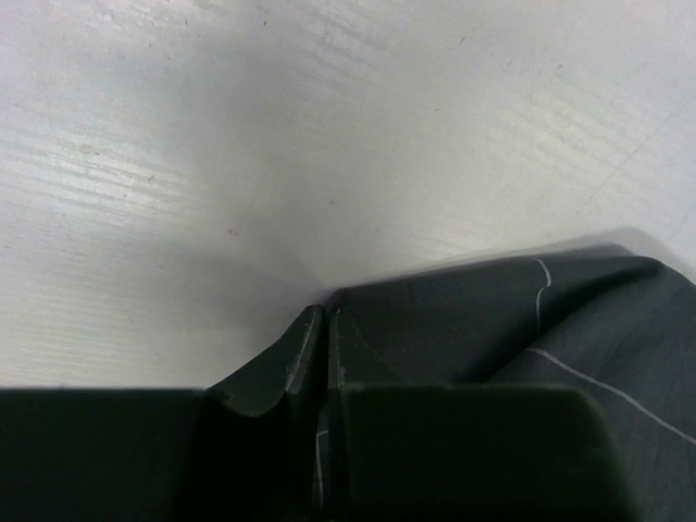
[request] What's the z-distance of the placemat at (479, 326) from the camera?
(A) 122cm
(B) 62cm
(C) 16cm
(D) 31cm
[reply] C
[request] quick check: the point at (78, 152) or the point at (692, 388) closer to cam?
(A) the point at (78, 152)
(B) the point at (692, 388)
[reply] A
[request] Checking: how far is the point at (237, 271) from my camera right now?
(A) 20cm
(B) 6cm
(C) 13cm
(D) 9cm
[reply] C
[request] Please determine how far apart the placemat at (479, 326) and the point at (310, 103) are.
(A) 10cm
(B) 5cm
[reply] A
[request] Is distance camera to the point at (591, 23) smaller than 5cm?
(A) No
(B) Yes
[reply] A
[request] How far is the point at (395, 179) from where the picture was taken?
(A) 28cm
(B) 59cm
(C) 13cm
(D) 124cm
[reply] C
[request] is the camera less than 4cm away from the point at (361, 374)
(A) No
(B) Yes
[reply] A
